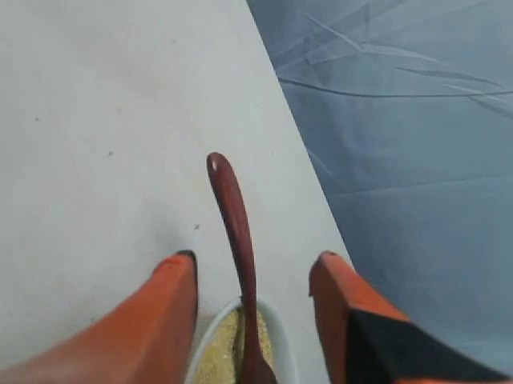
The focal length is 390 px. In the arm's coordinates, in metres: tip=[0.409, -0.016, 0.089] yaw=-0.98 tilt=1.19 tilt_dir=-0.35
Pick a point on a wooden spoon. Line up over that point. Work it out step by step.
Wooden spoon: pixel (255, 372)
Going straight down, the gripper lands at: (34, 274)
Offset right in the image ≈ 0.101 m
Offset up in the image ≈ -0.054 m
Image right, in the arm's axes = (cos(yaw), sin(yaw)) = (cos(-0.98), sin(-0.98)) = (0.557, -0.830)
Image up, in the arm's axes = (-sin(yaw), cos(yaw)) = (0.830, 0.557)
Move = offset right × image right + offset up × image up = 0.101 × (0.557, -0.830) + (-0.054) × (0.830, 0.557) = (0.011, -0.114) m
New position = tip + move = (0.409, -0.016) + (0.011, -0.114) = (0.420, -0.130) m
Distance to move = √(0.011² + (-0.114)²) = 0.115 m
Lined up already (within 0.02 m)? 0.115 ≥ 0.02, so no
